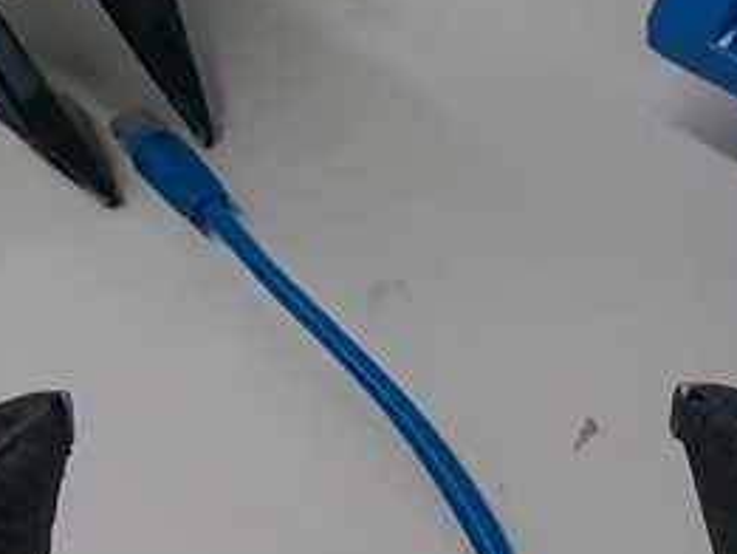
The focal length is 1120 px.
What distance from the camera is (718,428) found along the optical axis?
97mm

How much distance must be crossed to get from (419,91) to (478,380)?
82 millimetres

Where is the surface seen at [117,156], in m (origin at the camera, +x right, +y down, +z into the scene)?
(-0.063, -0.030, 0.274)

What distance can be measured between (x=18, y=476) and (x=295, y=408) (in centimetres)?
13.9

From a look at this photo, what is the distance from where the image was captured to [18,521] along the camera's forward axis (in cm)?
8.2

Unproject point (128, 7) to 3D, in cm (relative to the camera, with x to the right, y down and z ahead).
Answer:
(-5.8, -6.5, 26.6)

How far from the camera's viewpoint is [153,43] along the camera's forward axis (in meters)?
0.265

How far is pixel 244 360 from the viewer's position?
0.231 m

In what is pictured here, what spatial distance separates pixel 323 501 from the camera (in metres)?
0.206

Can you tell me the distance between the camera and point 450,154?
25.4 centimetres

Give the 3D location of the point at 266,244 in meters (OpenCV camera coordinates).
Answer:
(-0.023, -0.007, 0.249)

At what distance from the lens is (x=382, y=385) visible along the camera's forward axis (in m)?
0.215

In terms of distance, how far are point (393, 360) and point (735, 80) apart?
0.081 meters

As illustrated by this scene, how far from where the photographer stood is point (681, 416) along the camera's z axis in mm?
105

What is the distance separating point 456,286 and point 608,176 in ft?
0.137

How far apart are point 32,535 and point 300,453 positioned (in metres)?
0.129

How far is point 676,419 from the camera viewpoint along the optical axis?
108 millimetres
